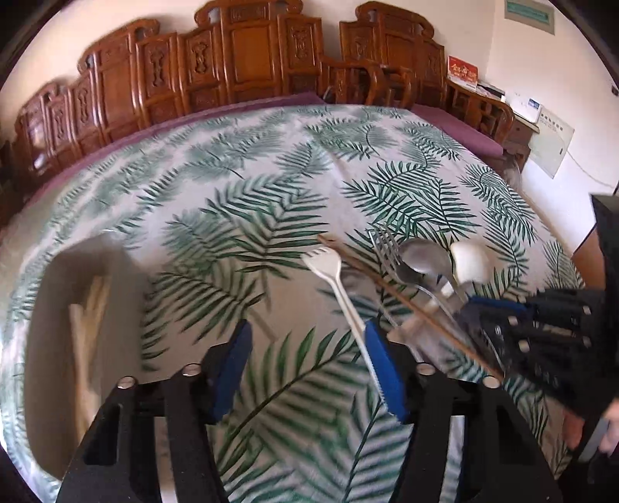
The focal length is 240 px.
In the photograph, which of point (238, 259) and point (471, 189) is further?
point (471, 189)

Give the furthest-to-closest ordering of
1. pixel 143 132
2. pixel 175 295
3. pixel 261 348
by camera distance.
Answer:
pixel 143 132 → pixel 175 295 → pixel 261 348

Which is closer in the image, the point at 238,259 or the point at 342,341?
the point at 342,341

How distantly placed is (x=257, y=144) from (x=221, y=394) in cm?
37.1

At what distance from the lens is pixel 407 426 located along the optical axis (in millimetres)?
120

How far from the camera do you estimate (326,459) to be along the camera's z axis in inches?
4.29

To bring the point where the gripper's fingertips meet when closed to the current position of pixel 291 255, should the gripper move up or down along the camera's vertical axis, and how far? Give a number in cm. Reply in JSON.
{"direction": "up", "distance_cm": 4.2}

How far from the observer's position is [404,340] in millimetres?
158

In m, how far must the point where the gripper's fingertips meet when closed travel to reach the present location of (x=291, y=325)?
0.040

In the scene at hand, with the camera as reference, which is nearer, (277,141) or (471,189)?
(471,189)

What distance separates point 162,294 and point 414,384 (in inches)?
7.77

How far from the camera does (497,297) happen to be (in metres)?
0.179

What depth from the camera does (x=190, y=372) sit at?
71 mm

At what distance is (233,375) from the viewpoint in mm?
83

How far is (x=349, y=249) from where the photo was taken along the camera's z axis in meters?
0.211

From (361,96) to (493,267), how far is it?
2.386ft

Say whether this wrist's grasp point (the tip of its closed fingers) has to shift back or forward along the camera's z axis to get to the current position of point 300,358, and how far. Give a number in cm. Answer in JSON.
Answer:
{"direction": "forward", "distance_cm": 2.1}

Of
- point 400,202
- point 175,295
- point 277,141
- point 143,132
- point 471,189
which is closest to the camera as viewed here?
point 175,295

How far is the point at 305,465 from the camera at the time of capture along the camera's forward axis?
0.106m

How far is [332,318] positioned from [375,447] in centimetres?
9.8

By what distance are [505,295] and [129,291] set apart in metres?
0.344

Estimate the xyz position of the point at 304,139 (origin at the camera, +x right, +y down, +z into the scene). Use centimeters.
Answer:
(-0.8, -20.7, 35.8)

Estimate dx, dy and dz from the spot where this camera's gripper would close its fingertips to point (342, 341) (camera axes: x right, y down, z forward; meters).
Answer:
(0.024, 0.020, 0.029)

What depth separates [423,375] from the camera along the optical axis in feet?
0.240

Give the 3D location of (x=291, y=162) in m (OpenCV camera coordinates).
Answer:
(-0.024, -0.138, 0.306)

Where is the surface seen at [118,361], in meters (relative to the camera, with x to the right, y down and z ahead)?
(-0.124, 0.064, 0.108)

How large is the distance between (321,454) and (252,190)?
0.873 ft
